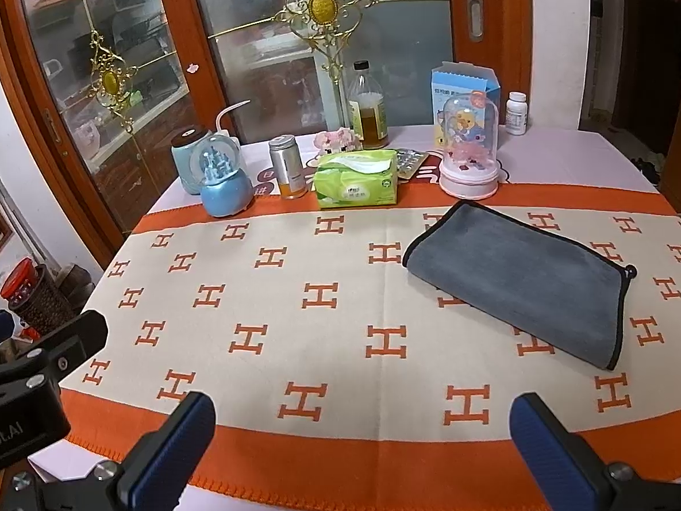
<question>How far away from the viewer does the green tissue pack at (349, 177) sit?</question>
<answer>roughly 55.4 cm</answer>
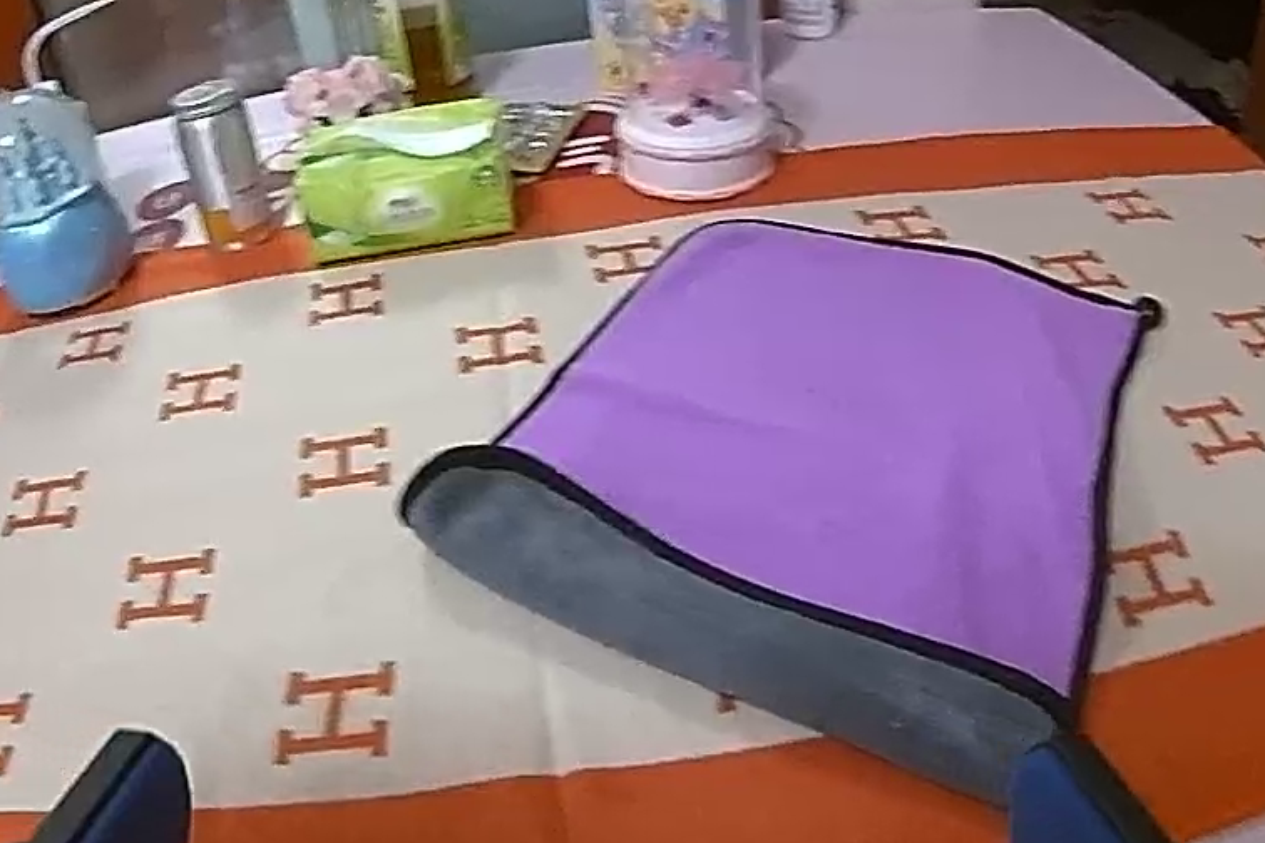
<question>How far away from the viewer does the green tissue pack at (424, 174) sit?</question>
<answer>roughly 61.9 cm</answer>
